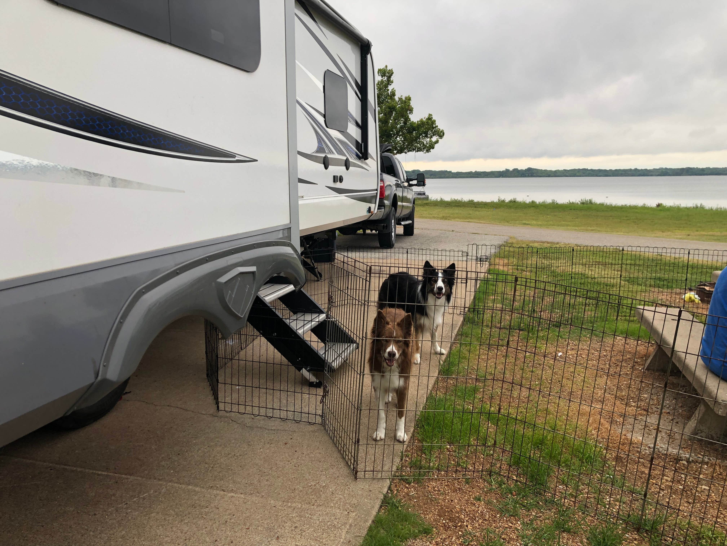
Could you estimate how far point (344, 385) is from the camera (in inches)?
177

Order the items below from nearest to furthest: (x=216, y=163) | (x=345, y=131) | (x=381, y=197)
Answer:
(x=216, y=163) → (x=345, y=131) → (x=381, y=197)

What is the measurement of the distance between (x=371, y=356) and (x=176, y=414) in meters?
1.70

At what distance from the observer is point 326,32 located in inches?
224

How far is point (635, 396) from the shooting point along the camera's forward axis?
4652 millimetres

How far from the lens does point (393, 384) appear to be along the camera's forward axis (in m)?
3.67

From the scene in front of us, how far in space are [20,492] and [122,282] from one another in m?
1.94

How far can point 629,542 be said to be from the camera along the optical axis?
272 cm

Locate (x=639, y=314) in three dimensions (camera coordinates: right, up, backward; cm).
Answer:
(311, -47, -545)

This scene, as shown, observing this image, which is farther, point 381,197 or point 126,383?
point 381,197

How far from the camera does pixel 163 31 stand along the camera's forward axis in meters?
2.30

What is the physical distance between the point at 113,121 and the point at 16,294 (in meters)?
0.83

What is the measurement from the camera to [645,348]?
19.0 ft

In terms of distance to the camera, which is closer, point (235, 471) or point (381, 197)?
point (235, 471)

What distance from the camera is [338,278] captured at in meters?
4.38

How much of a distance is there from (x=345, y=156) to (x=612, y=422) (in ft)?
14.4

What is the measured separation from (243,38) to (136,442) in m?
2.90

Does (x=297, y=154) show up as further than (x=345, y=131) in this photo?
No

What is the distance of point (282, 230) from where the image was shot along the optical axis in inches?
142

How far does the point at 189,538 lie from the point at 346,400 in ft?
5.37

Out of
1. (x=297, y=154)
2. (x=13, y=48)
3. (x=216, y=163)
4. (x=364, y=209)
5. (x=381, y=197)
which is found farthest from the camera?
(x=381, y=197)

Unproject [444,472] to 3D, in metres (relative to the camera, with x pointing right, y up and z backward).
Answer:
(0.55, -1.36, -3.30)

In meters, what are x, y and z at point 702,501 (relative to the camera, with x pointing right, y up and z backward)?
(2.18, -1.47, -3.11)
